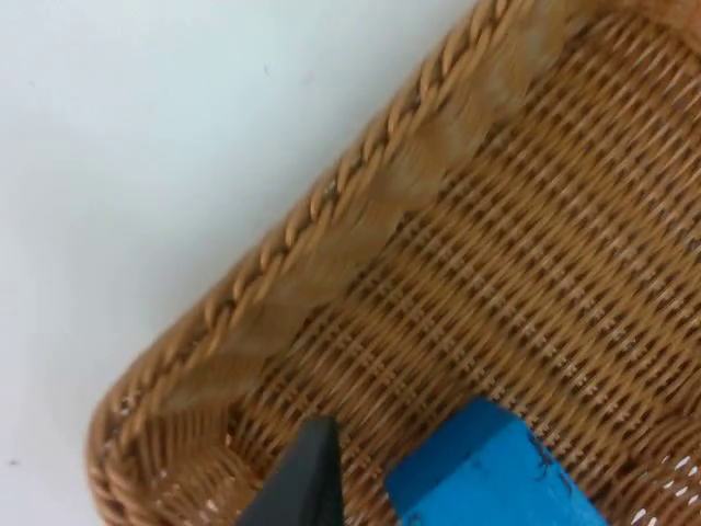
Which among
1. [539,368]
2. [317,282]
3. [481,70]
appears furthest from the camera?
[539,368]

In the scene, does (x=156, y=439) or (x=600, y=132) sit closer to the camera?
(x=156, y=439)

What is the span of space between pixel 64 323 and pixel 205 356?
0.09m

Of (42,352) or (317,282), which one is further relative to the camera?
(42,352)

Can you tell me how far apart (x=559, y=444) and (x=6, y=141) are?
250mm

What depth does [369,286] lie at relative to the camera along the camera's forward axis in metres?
0.26

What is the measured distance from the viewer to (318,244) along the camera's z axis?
21.7 cm

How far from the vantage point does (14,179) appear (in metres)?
0.27

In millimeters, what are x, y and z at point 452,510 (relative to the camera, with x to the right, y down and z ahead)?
(30, 72, 208)

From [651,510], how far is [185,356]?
0.17 m

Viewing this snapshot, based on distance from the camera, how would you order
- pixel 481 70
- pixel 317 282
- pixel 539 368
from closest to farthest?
pixel 481 70 → pixel 317 282 → pixel 539 368

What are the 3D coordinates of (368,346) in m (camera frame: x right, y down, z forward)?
(0.005, 0.028, 0.261)

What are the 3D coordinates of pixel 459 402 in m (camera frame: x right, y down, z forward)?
(0.040, 0.049, 0.260)

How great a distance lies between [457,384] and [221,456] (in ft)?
0.31

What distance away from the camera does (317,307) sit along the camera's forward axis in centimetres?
25.8

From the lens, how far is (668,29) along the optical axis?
0.870 feet

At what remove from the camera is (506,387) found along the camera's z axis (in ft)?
0.87

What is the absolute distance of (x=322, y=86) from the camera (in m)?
0.28

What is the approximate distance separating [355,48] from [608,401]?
0.17 m

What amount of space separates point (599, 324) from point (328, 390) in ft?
0.36

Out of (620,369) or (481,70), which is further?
(620,369)

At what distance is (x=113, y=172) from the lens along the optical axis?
0.27m

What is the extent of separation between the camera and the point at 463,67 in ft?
0.70
